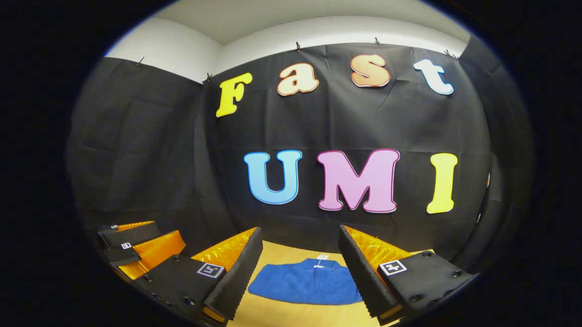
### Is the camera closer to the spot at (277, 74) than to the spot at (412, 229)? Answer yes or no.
no

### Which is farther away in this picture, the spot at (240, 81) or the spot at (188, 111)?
the spot at (188, 111)

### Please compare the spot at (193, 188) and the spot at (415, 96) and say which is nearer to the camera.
the spot at (415, 96)

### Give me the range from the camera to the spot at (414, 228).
approx. 0.535m

